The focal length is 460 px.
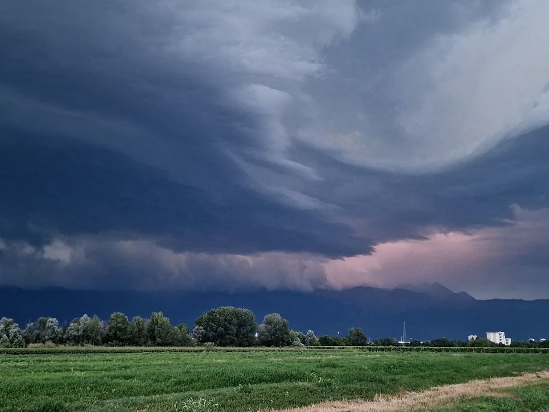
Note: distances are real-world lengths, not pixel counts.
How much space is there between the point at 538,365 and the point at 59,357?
247ft

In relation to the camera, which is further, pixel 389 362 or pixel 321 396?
pixel 389 362

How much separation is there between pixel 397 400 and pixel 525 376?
33086 mm

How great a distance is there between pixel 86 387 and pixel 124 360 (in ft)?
109

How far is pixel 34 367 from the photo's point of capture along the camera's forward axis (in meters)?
44.0

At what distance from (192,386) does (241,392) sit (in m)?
5.74

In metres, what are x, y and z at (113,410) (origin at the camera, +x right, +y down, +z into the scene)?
(-8.17, 10.43, 23.09)

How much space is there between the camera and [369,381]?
40.0 m

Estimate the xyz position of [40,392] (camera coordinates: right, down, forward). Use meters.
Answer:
(-14.47, 11.58, 28.07)

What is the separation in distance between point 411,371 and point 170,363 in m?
28.0

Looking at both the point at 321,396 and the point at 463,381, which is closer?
the point at 321,396

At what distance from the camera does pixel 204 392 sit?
2927cm

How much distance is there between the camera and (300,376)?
3936 centimetres

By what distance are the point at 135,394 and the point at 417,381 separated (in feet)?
89.2

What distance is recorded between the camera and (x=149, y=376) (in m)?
35.7

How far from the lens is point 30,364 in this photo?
47736 mm

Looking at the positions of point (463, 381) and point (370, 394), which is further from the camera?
point (463, 381)

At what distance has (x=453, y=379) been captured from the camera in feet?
162

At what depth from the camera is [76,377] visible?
110 feet

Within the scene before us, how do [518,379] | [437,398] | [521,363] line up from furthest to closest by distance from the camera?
[521,363] > [518,379] > [437,398]

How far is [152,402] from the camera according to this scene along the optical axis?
2557cm

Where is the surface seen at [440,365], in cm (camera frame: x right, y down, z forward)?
(2191, 2116, 6045)

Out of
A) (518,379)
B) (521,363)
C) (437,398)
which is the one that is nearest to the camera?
(437,398)
